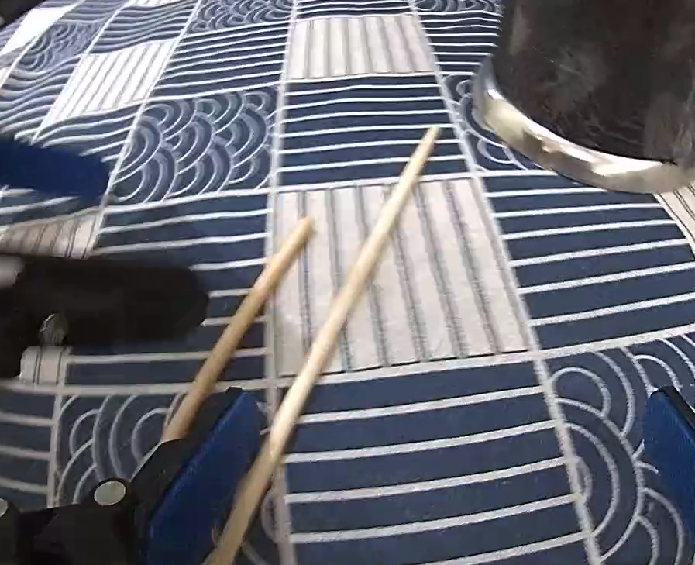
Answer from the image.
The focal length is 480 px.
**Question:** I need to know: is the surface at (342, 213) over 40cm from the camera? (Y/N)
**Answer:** N

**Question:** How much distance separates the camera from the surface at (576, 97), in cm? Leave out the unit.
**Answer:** 15

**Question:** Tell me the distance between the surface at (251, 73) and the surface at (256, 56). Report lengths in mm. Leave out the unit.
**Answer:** 18

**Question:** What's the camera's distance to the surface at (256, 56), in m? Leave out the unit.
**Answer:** 0.24

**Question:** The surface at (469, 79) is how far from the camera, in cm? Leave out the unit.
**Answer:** 21

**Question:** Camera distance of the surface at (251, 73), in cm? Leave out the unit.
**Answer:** 23

